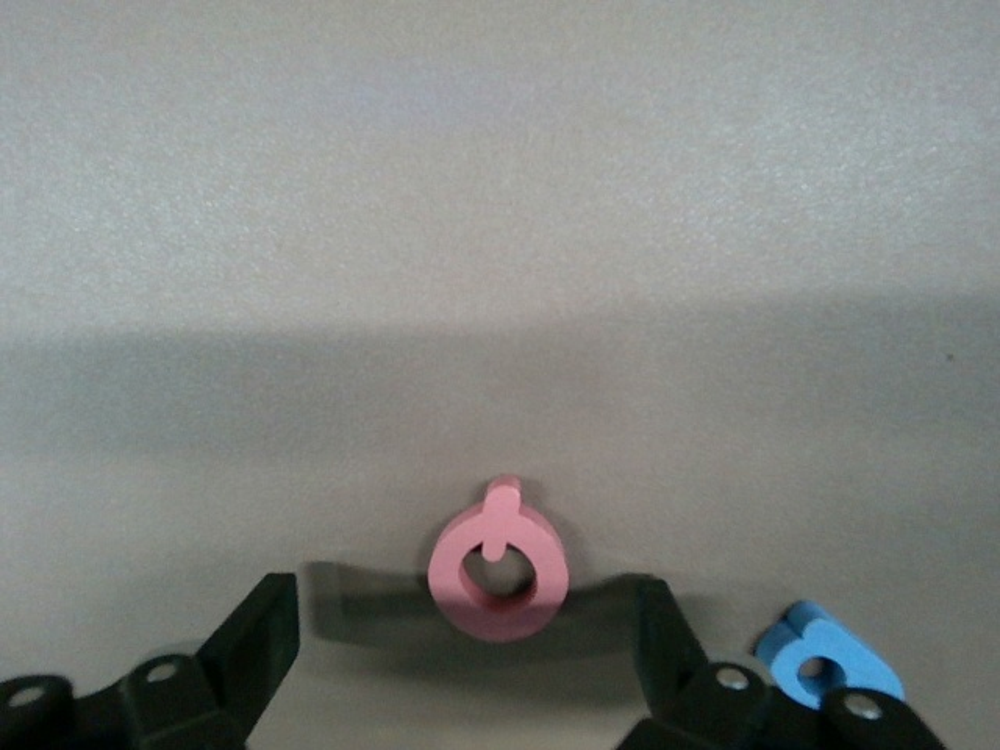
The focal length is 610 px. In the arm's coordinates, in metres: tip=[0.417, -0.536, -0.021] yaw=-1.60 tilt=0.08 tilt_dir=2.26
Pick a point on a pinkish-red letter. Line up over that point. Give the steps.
Pinkish-red letter: pixel (496, 572)
Where the gripper would land: (466, 610)
Error right in the picture ≈ 0.009 m
Error up in the picture ≈ 0.017 m
Picture right, in the arm's axes = (cos(yaw), sin(yaw)) = (cos(-1.60), sin(-1.60)) = (-0.029, -1.000)
Picture up, in the arm's axes = (-sin(yaw), cos(yaw)) = (1.000, -0.029)
Move = error right × picture right + error up × picture up = 0.009 × (-0.029, -1.000) + 0.017 × (1.000, -0.029) = (0.017, -0.009) m
Goal = tip + move = (0.417, -0.536) + (0.017, -0.009) = (0.434, -0.545) m
Length of the move = √(0.017² + (-0.009)²) = 0.019 m
Lined up before the move (within 0.02 m)? 0.019 < 0.02, so yes
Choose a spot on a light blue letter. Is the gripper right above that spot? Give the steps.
Light blue letter: pixel (828, 664)
Where the gripper would land: (466, 610)
Error right in the picture ≈ 0.088 m
Error up in the picture ≈ -0.003 m
Picture right, in the arm's axes = (cos(yaw), sin(yaw)) = (cos(-1.60), sin(-1.60)) = (-0.029, -1.000)
Picture up, in the arm's axes = (-sin(yaw), cos(yaw)) = (1.000, -0.029)
Move = error right × picture right + error up × picture up = 0.088 × (-0.029, -1.000) + (-0.003) × (1.000, -0.029) = (-0.006, -0.088) m
Goal = tip + move = (0.417, -0.536) + (-0.006, -0.088) = (0.411, -0.624) m
Length of the move = √((-0.006)² + (-0.088)²) = 0.088 m
Lined up (within 0.02 m)? 0.088 ≥ 0.02, so no
